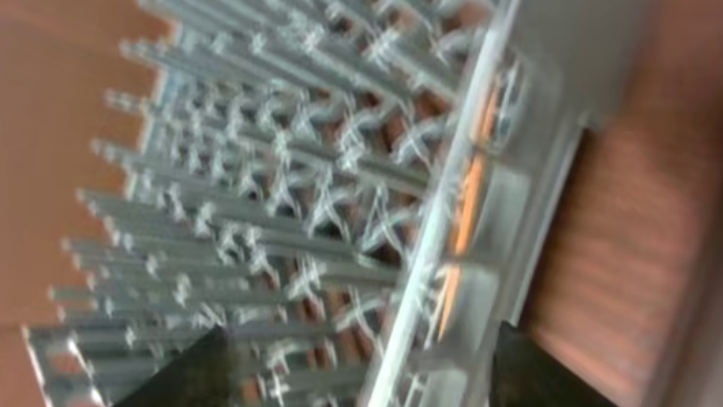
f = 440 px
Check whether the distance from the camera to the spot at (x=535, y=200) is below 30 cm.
Yes
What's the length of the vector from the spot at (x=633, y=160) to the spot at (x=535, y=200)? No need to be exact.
Approximately 6 cm
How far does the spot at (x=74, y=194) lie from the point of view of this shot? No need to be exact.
Approximately 58 cm
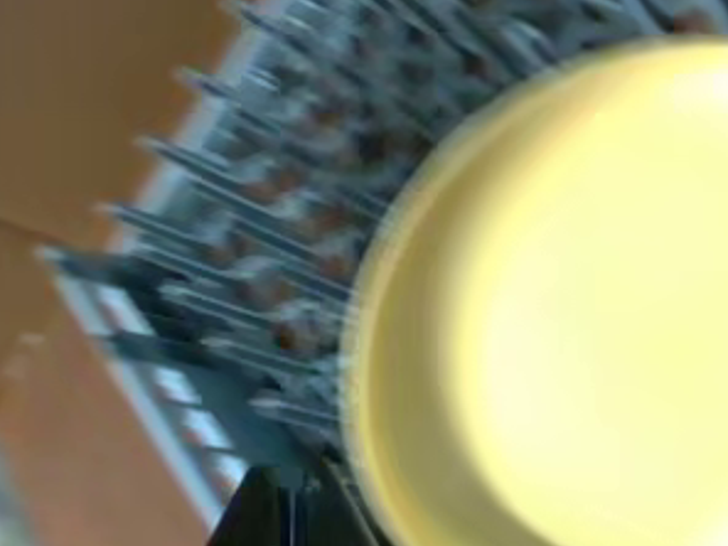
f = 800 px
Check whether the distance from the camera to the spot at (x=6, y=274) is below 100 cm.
Yes
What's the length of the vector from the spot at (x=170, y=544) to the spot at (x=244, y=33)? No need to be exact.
Approximately 38 cm
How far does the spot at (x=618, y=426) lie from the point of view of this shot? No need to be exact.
Approximately 27 cm
